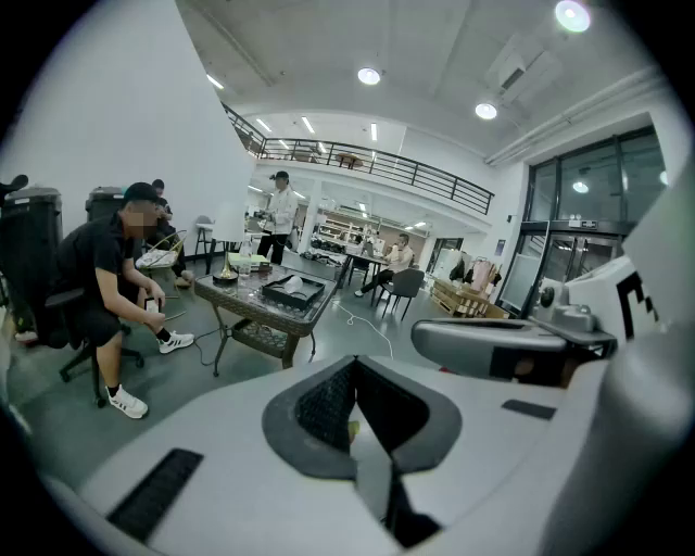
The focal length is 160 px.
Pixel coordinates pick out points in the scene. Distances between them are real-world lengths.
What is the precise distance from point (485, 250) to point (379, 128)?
485.9 centimetres

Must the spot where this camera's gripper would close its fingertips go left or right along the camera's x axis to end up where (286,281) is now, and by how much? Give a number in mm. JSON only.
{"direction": "left", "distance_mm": 371}

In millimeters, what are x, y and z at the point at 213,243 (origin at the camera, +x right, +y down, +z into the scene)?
(-1687, -428, 1659)

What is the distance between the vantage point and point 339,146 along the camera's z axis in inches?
161.10

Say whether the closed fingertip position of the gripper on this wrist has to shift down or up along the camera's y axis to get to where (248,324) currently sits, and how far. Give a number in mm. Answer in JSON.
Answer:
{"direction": "down", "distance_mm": 243}

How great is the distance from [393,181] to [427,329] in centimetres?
482.6

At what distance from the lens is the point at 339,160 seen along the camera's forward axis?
13.996 ft

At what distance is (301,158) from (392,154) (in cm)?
273.4

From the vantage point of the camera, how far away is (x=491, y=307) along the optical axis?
3.233 meters

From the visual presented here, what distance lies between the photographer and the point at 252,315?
580 mm

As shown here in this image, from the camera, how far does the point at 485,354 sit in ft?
0.257

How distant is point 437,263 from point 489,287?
2466 millimetres

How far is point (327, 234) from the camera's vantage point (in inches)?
196.36

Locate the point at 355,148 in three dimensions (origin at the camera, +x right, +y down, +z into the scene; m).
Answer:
(0.156, -3.837, 4.085)

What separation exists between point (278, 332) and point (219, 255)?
2.777 m

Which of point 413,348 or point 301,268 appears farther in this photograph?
point 301,268

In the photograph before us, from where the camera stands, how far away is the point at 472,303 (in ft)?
10.102

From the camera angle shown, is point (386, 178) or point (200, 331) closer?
point (200, 331)

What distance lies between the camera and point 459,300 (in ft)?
10.156

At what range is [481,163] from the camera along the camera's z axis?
12.121 feet

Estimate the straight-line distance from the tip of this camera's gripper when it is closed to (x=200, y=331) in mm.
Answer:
1622

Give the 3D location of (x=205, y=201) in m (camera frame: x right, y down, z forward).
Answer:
(-2.420, -1.293, 2.073)

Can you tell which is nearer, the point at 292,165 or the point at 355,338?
the point at 355,338

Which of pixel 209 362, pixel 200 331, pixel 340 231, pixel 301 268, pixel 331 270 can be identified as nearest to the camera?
pixel 209 362

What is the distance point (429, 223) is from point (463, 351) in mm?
5932

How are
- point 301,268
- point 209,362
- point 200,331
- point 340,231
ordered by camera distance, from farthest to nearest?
point 340,231, point 301,268, point 200,331, point 209,362

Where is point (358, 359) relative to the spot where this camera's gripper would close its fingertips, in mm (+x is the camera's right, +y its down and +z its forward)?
(-3, -2, -13)
